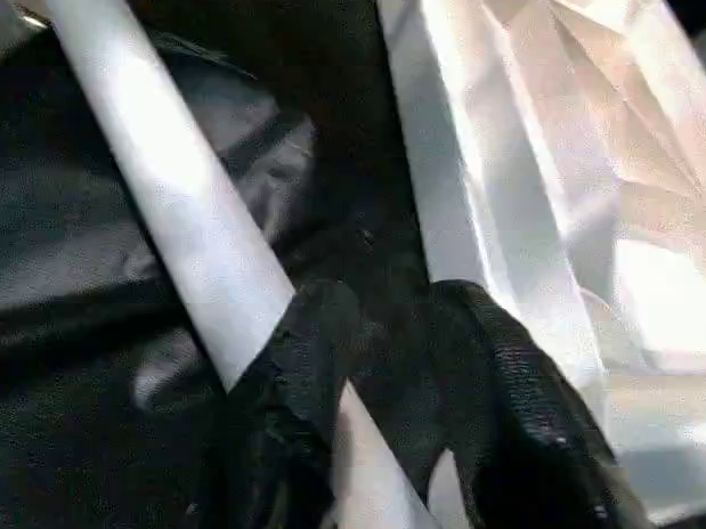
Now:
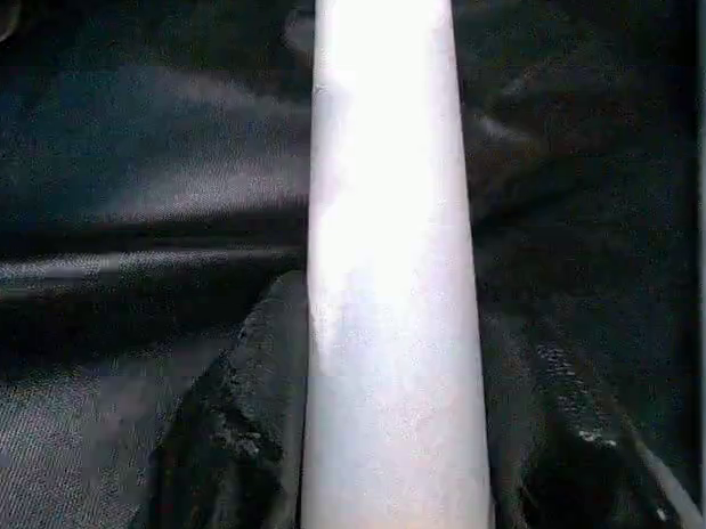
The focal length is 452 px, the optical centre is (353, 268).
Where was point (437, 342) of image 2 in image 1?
[242, 320]
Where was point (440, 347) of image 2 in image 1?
[245, 322]
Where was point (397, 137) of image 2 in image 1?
[193, 195]
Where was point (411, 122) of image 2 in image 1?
[201, 184]
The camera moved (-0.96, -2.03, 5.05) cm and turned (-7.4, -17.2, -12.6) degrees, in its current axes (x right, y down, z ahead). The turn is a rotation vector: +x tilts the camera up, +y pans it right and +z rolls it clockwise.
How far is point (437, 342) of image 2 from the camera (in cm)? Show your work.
Match in image 1: (242, 320)
Lens distortion: small
With the camera's turn undone = (242, 320) rotated by (7.4, 17.2, 12.6) degrees = (377, 251)
Parallax in y = 251 - 342 = -91 px
Pixels from centre = 251 - 268 = -17 px
Depth = (focal length * move down - pixels from centre * move ahead) / parallax = (452 * (-2.03) - (-17) * 5.05) / (-91) = (-917.56 - (-85.85)) / (-91) = -831.71 / (-91) = 9.1 cm
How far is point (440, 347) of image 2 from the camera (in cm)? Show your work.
Match in image 1: (245, 322)
Lens distortion: small
With the camera's turn undone = (245, 322) rotated by (7.4, 17.2, 12.6) degrees = (380, 253)
Parallax in y = 253 - 347 = -94 px
Pixels from centre = 253 - 268 = -15 px
Depth = (focal length * move down - pixels from centre * move ahead) / parallax = (452 * (-2.03) - (-15) * 5.05) / (-94) = (-917.56 - (-75.75)) / (-94) = -841.81 / (-94) = 9.0 cm
